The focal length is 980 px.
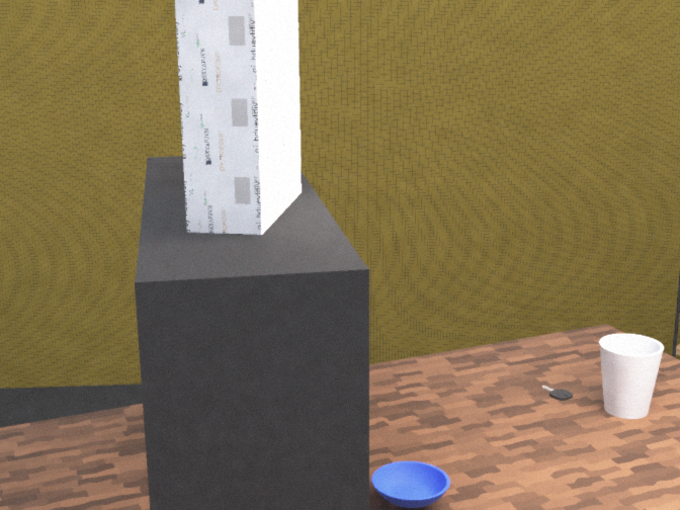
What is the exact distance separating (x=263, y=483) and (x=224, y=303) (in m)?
0.152

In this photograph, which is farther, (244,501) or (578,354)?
(578,354)

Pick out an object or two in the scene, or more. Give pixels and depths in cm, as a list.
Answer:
- key (559, 394): 128.1 cm
- bowl (411, 484): 105.6 cm
- cup (628, 373): 119.5 cm

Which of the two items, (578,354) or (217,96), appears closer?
(217,96)

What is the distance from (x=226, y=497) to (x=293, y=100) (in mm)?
377

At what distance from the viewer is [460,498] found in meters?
1.037

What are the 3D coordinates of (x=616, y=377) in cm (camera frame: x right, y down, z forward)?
(33.5, 14.9, 120.5)

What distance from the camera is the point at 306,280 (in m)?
0.720

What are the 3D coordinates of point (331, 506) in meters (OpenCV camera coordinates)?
(-0.007, 0.199, 0.775)

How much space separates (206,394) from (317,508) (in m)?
0.133

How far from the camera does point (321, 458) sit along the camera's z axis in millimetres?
762

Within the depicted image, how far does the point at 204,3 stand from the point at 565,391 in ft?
2.470

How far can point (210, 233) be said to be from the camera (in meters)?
0.829

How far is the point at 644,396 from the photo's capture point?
3.965ft

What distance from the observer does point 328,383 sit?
0.746 m

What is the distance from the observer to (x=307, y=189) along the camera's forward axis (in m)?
0.992

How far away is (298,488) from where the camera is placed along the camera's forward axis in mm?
766

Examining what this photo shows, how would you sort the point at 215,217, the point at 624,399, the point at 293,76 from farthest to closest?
the point at 624,399 → the point at 293,76 → the point at 215,217
